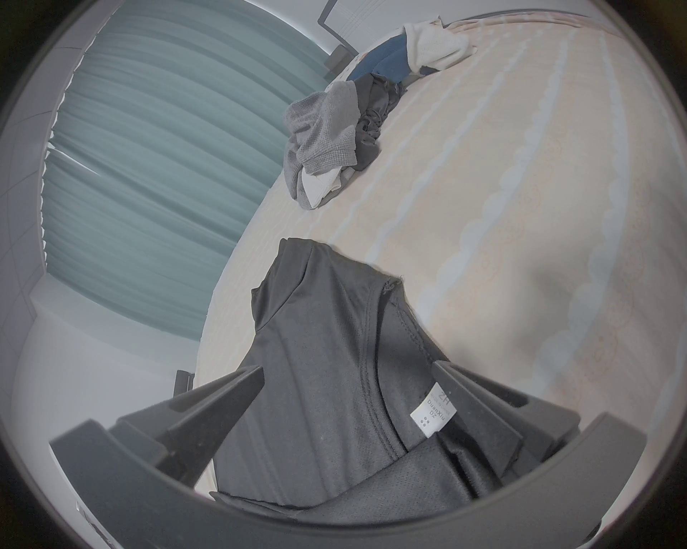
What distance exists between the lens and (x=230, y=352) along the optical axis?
1.393 ft

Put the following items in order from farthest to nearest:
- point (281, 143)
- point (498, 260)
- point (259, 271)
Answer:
1. point (281, 143)
2. point (259, 271)
3. point (498, 260)

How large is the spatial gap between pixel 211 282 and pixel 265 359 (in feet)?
6.047

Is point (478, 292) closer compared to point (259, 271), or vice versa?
point (478, 292)

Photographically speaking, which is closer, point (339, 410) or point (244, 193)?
point (339, 410)

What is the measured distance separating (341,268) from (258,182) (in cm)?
143.3

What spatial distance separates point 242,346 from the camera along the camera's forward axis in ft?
1.185

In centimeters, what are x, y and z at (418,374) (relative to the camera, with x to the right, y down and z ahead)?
(4.7, 6.1, 10.1)

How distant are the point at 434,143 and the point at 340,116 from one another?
0.493ft

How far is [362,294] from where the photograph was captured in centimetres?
15.3

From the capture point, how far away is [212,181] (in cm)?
112.5

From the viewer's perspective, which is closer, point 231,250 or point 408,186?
point 408,186

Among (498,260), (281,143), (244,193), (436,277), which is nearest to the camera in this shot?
(498,260)

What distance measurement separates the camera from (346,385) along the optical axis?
134 mm

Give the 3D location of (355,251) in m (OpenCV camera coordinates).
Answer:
(0.013, -0.025, 0.197)

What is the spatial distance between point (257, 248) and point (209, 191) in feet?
3.502

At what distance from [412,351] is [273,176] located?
1.522 m

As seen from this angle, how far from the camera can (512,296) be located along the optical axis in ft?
0.259

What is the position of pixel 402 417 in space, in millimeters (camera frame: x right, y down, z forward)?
(37, 88, 95)

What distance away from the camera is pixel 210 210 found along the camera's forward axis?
1247 millimetres

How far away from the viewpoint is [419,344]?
10.9cm

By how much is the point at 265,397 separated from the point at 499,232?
0.982ft

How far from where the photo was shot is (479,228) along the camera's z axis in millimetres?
106
